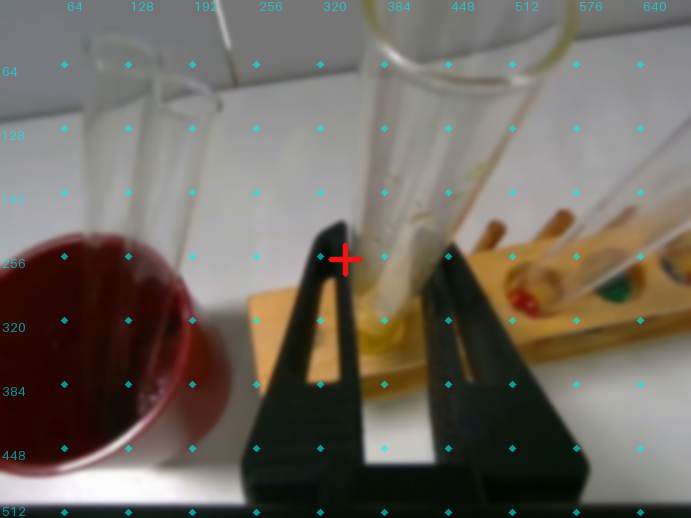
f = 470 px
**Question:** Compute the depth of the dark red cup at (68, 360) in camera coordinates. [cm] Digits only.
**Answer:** 19.5

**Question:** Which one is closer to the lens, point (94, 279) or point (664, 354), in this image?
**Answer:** point (94, 279)

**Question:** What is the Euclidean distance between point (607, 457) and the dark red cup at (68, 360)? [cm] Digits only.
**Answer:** 25.1

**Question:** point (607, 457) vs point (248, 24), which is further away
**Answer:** point (248, 24)

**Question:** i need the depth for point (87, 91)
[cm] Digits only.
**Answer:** 29.0

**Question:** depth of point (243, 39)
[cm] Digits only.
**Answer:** 28.5

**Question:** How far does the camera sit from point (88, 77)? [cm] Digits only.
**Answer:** 27.9

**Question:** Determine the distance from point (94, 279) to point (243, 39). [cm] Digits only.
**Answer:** 18.4

